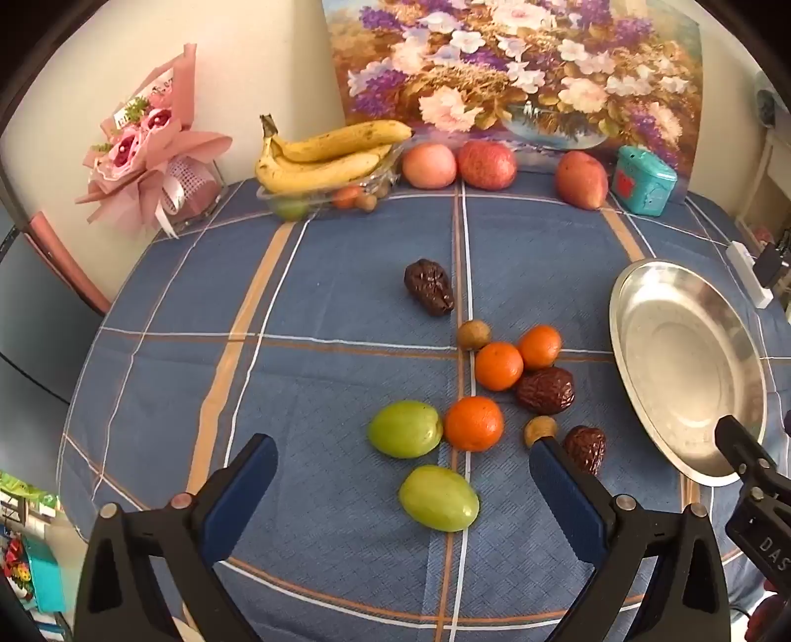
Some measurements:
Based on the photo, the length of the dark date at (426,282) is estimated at 5.4cm.
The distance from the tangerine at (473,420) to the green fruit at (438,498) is 5.4cm.
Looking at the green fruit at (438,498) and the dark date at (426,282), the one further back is the dark date.
